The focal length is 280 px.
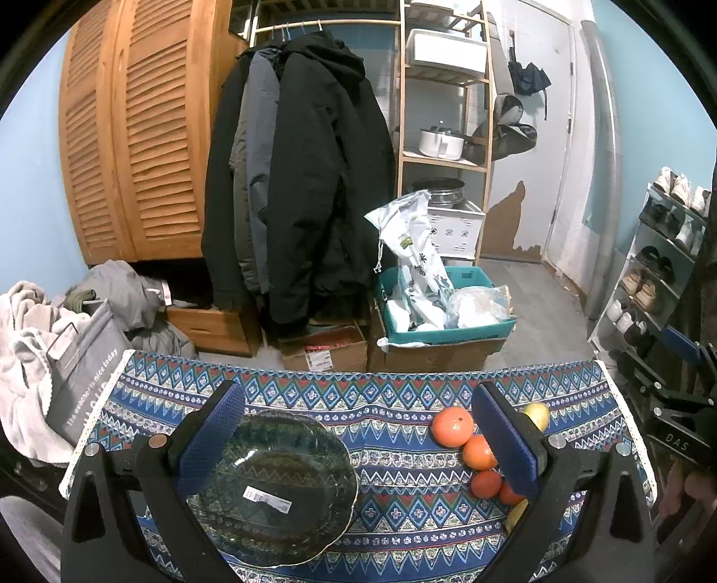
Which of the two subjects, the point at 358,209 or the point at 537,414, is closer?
the point at 537,414

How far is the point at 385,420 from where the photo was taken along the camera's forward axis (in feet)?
1.326

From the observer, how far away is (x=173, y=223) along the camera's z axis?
665 mm

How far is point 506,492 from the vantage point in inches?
11.19

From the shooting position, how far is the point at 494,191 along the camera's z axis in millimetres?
1492

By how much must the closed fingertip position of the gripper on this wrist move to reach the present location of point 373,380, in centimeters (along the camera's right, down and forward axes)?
(2.9, 10.1, 33.2)

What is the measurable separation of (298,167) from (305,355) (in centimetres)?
53.1

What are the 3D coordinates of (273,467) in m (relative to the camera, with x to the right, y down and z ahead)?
(-0.126, 0.251, 0.350)

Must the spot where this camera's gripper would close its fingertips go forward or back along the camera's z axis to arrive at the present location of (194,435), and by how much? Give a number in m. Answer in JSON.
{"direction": "back", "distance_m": 0.061}

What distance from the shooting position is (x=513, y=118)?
672 mm

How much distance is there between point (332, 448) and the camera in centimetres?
34.3

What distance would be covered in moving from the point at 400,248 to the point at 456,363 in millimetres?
354

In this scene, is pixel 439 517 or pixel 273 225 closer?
pixel 439 517

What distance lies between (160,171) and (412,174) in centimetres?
89.0

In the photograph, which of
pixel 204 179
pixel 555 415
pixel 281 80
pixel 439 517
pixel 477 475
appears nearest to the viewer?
pixel 439 517

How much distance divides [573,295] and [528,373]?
1461 mm

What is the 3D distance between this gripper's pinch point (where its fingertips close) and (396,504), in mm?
296

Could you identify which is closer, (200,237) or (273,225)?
(273,225)

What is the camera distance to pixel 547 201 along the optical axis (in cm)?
147.9

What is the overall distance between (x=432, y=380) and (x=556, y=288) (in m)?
1.595

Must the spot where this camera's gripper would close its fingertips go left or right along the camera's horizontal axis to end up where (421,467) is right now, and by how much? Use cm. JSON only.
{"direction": "right", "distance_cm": 9.8}

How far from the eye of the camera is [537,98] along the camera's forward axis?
3.509 feet

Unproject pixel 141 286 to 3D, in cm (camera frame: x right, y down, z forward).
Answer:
(-68.5, -5.1, 67.9)

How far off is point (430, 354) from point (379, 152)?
0.568 meters

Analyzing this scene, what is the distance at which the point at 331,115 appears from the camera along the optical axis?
1.741 feet

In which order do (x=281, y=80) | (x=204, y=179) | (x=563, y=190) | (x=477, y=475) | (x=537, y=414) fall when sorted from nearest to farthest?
1. (x=477, y=475)
2. (x=537, y=414)
3. (x=281, y=80)
4. (x=204, y=179)
5. (x=563, y=190)

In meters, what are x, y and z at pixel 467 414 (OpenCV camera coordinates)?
(0.172, 0.174, 0.378)
